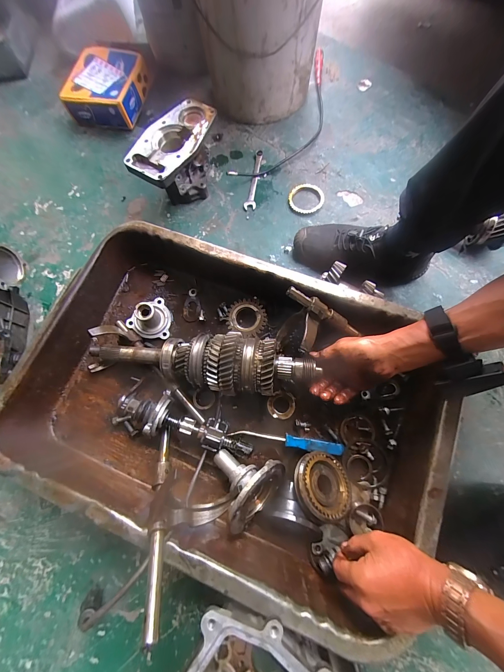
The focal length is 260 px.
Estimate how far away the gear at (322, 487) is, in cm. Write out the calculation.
Opposite edges: (322, 452), (322, 523)
Physical size across the view ≈ 10.8 cm
Size in the image = 523 - 452 = 71 px
Depth = focal length · physical size / size in the image = 260 · 10.8 / 71 = 39.5 cm
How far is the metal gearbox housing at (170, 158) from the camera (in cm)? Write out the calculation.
Opposite edges: (185, 99), (185, 203)
Physical size across the view ≈ 22.9 cm
Size in the image = 203 - 99 = 104 px
Depth = focal length · physical size / size in the image = 260 · 22.9 / 104 = 57.2 cm
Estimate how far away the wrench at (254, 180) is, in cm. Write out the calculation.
Opposite edges: (261, 150), (247, 211)
Physical size across the view ≈ 15.2 cm
Size in the image = √((261 - 247)² + (211 - 150)²) = 63 px
Depth = focal length · physical size / size in the image = 260 · 15.2 / 63 = 62.7 cm
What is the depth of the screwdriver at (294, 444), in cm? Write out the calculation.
Opposite edges: (233, 432), (344, 451)
Physical size across the view ≈ 19.2 cm
Size in the image = √((344 - 233)² + (451 - 432)²) = 113 px
Depth = focal length · physical size / size in the image = 260 · 19.2 / 113 = 44.2 cm
